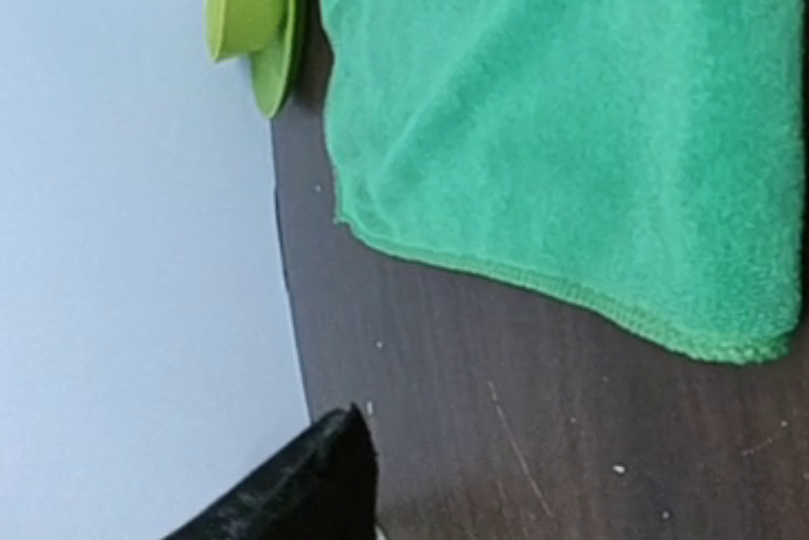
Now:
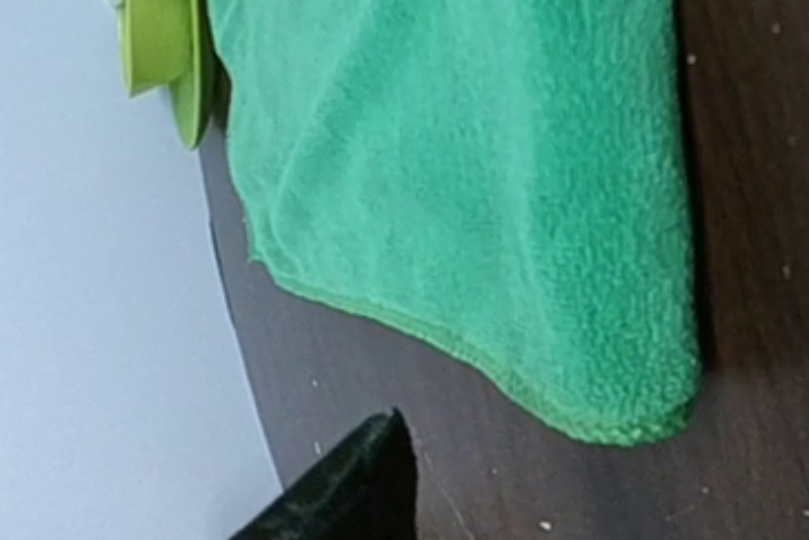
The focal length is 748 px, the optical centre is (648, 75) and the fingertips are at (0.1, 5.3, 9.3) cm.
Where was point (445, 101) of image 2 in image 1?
[590, 78]
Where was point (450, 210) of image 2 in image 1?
[582, 172]
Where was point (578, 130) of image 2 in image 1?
[731, 102]
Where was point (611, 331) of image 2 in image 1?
[740, 264]
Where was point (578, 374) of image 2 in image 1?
[708, 300]
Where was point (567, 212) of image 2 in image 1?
[715, 167]
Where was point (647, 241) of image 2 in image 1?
[775, 194]
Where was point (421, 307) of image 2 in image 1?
[536, 260]
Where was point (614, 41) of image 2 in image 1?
[764, 35]
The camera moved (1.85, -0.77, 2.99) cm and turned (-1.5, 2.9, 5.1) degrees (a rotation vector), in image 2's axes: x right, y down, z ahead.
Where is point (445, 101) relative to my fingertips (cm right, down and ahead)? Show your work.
Same point in image 1: (590, 78)
Lens distortion: small
Without the rotation = (590, 78) rotated by (1.5, -2.9, -5.1) degrees = (551, 65)
Parallax in x = 551 - 445 = 106 px
Pixels from centre = 551 - 648 = -97 px
Depth = (focal length · move right - pixels from centre · move ahead) / parallax = (748 · 1.85 - (-97) · 2.99) / 106 = (1383.8 - (-290.03)) / 106 = 1673.83 / 106 = 15.8 cm
Right of the camera = (x - centre x) · depth / focal length = (445 - 648) · 15.8 / 748 = -4.3 cm
Down from the camera = (y - centre y) · depth / focal length = (101 - 75) · 15.8 / 748 = 0.5 cm
From the fingertips = (right, down, depth) - fingertips = (-4.3, 0.5, 15.8) - (0.1, 5.3, 9.3) = (-4.4, -4.8, 6.5) cm
Between the fingers? no
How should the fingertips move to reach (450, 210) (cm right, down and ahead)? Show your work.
Same point in image 1: (582, 172)
Lens distortion: small
Without the rotation = (582, 172) rotated by (1.5, -2.9, -5.1) degrees = (552, 160)
Parallax in x = 552 - 450 = 102 px
Pixels from centre = 552 - 648 = -96 px
Depth = (focal length · move right - pixels from centre · move ahead) / parallax = (748 · 1.85 - (-96) · 2.99) / 102 = (1383.8 - (-287.04)) / 102 = 1670.84 / 102 = 16.4 cm
Right of the camera ≈ -4.5 cm
Down from the camera ≈ 3.1 cm
From the fingertips = (right, down, depth) - fingertips = (-4.5, 3.1, 16.4) - (0.1, 5.3, 9.3) = (-4.6, -2.2, 7.1) cm
Between the fingers? no
